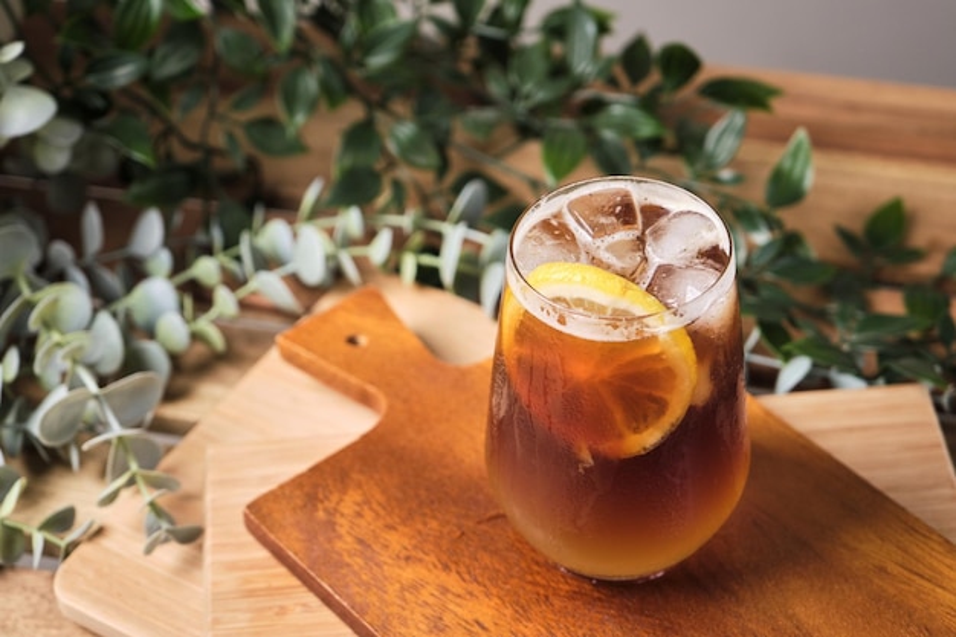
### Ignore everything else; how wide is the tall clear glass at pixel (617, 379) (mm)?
81 millimetres.

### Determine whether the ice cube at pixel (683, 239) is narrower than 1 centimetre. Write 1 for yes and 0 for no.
0

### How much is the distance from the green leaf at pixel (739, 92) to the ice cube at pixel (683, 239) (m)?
0.268 metres.

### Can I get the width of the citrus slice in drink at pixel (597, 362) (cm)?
6.7 centimetres.

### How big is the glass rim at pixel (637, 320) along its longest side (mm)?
72 millimetres.

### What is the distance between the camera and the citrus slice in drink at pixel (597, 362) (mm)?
649 millimetres.

